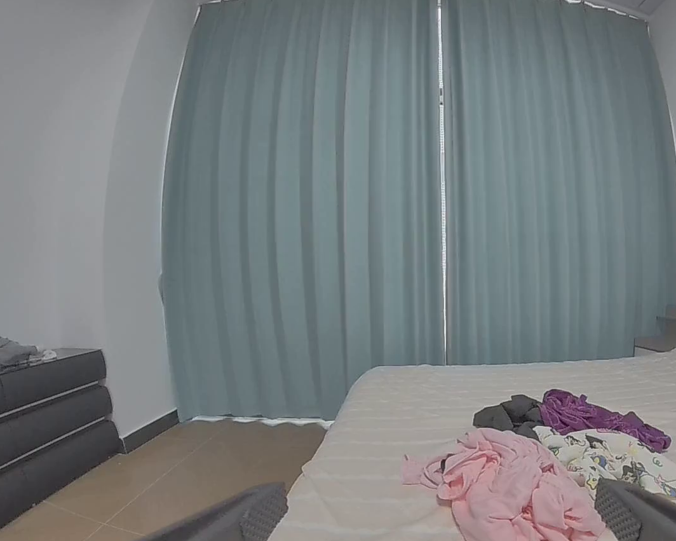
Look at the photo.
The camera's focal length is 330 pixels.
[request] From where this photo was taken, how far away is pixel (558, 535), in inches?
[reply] 10.5 inches.
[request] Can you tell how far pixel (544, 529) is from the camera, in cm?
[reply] 28.3 centimeters.
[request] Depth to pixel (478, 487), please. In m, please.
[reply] 0.390 meters.
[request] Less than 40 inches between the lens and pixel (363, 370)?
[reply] No.
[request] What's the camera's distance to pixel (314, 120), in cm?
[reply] 190.8 centimeters.
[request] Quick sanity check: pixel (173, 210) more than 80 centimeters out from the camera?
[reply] Yes.
